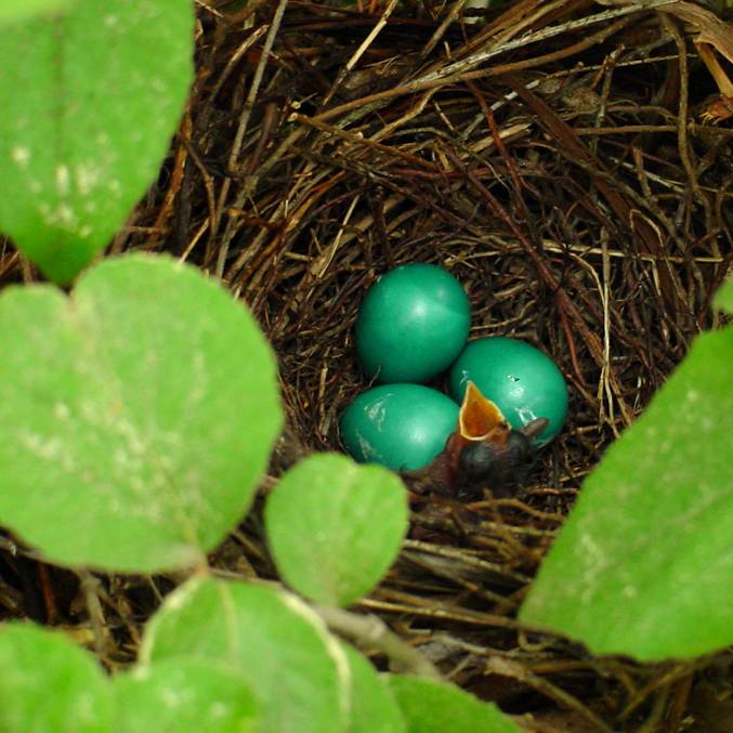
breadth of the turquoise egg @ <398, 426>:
0.8 inches.
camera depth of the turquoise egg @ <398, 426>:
13.5 inches.
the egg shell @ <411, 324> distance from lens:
13.9 inches.
